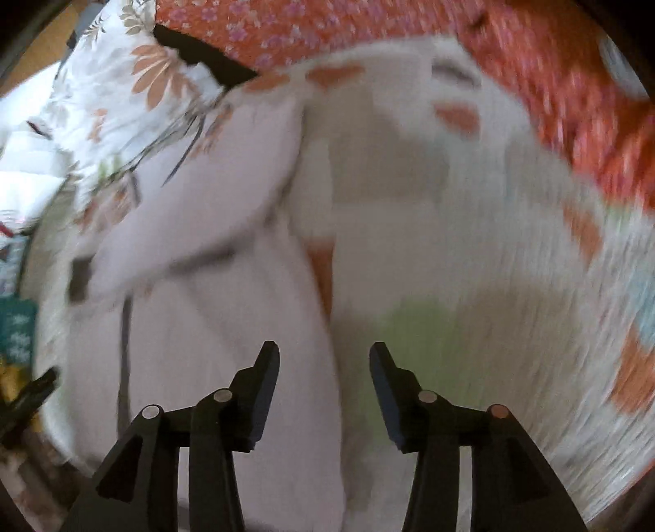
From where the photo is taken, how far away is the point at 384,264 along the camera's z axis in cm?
16.9

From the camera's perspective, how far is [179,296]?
0.635 ft

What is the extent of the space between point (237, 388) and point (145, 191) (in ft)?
1.182

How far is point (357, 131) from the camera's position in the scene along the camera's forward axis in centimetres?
21.8

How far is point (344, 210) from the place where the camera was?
0.192 metres

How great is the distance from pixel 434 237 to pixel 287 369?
13.5 centimetres

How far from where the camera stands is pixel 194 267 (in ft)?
0.653

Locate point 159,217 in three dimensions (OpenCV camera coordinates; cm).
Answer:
(-19.0, -7.5, 24.1)

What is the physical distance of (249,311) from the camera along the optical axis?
17.0cm

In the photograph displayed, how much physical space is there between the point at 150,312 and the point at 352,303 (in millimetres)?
188

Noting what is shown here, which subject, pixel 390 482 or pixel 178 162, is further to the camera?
pixel 178 162

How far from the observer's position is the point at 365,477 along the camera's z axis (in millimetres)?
120

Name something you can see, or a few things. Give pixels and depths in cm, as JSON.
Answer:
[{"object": "mat", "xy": [491, 245], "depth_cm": 15.3}]

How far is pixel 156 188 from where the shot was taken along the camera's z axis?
0.899 ft

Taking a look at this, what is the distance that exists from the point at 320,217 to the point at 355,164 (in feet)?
0.204

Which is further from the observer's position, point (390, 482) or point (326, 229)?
point (326, 229)

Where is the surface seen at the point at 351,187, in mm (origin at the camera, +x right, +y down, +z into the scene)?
(24, -78, 199)
